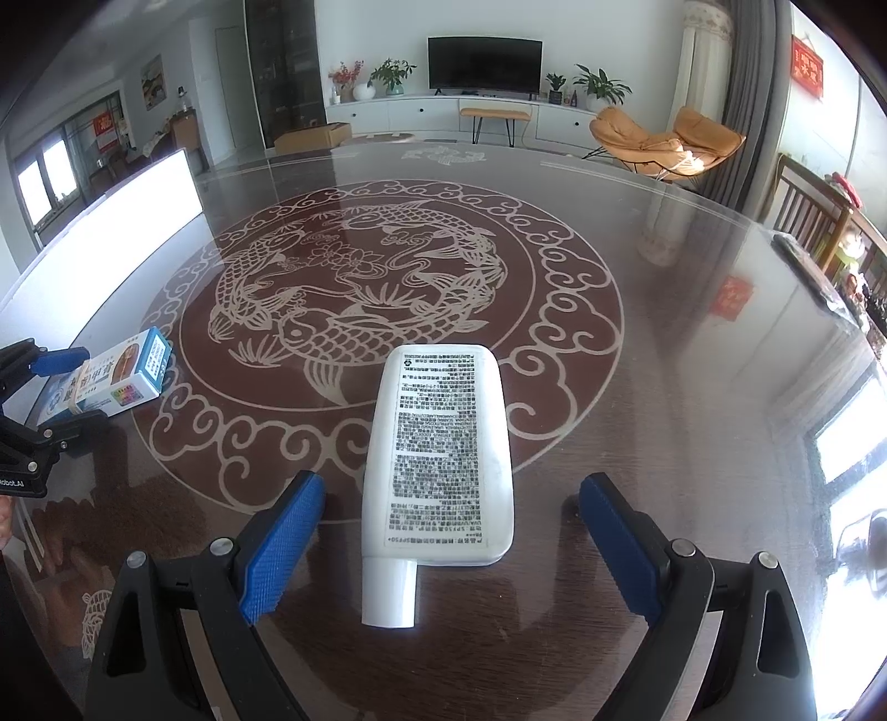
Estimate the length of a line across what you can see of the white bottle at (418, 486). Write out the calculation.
Physical span ~ 4.7 cm
Edges: (363, 486), (511, 486)
Span in pixels = 511 - 363 = 148 px
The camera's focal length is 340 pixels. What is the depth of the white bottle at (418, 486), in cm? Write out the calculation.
Distance from the camera = focal length * physical span / span in pixels = 340 * 4.7 / 148 = 10.8 cm
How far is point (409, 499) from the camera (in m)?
0.100
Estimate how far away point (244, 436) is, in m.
0.133
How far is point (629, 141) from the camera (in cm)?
128.3
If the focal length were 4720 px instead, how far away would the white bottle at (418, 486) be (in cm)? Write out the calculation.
Distance from the camera = focal length * physical span / span in pixels = 4720 * 4.7 / 148 = 149.9 cm
